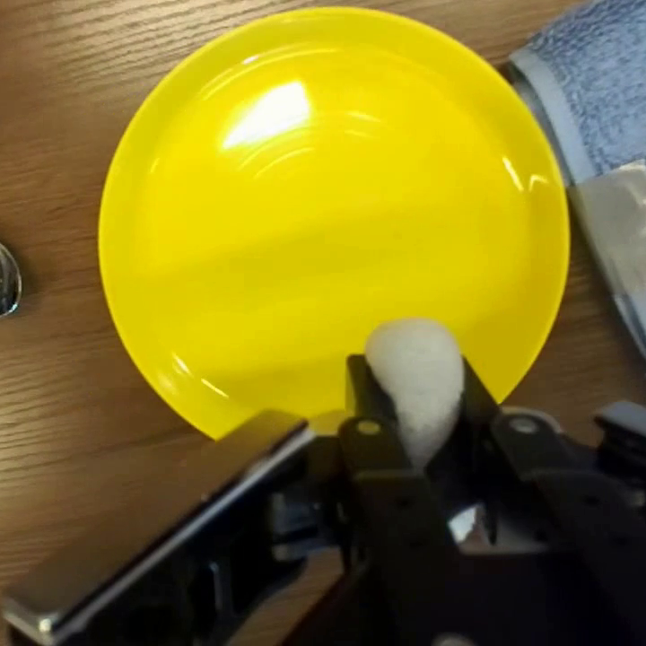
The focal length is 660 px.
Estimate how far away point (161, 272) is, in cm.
28.1
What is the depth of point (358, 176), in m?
0.268
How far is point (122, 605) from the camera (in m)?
0.084
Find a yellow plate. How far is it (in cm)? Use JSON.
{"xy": [335, 194], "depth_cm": 27.1}
